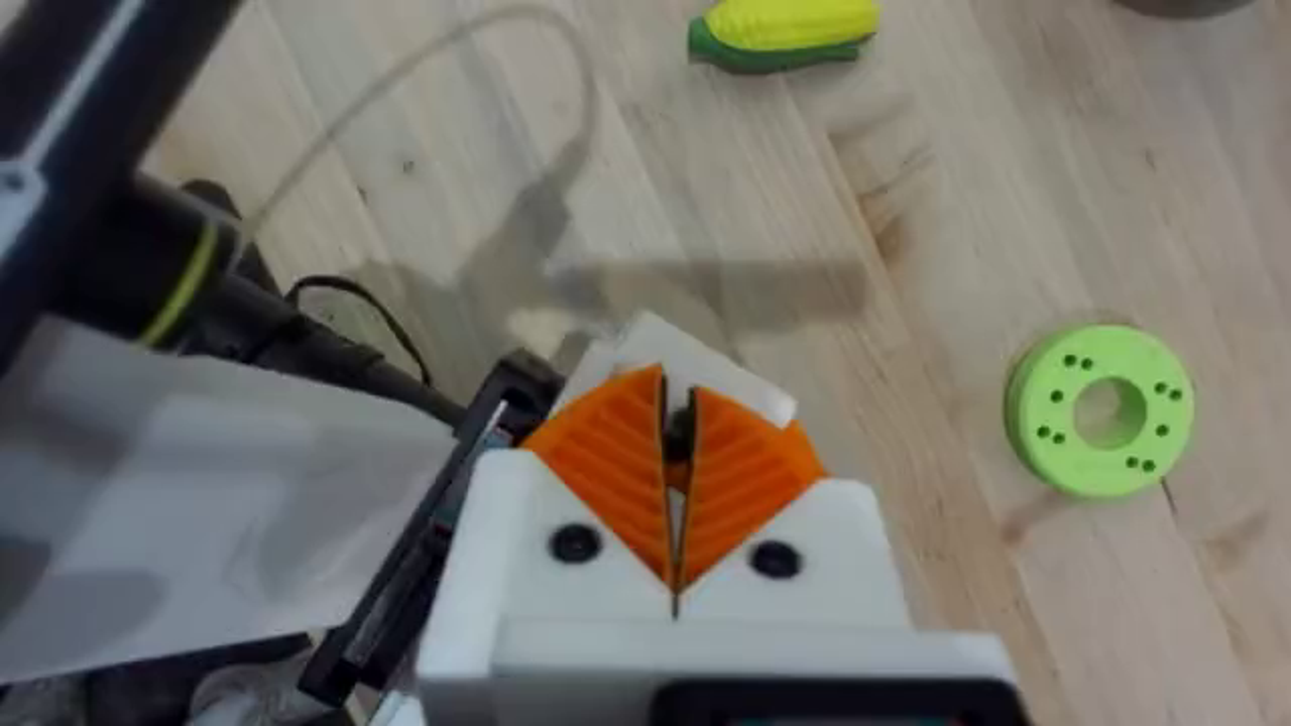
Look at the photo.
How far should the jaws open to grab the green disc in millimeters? Around 91mm, I'd say.
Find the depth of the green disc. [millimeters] It's roughly 372mm from the lens.
